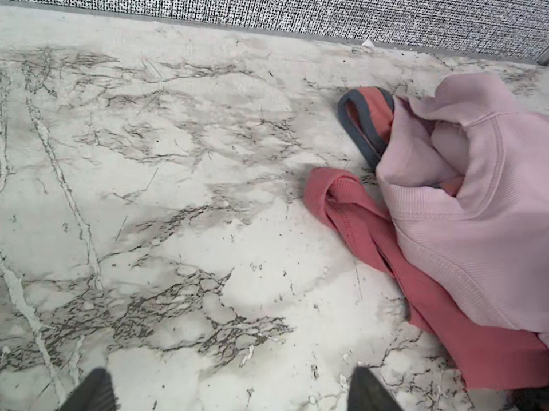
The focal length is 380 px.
### Estimate how far the surface at x=115, y=315 lies from the surface at x=42, y=277 in the physical scene. In centimeters, please.
5.3 centimetres

### Where along the depth axis is the surface at x=394, y=74, counting from the camera? In centimeters, please.
49.9 centimetres

### between the surface at x=115, y=315 and the surface at x=168, y=236 which is further from camera
the surface at x=168, y=236

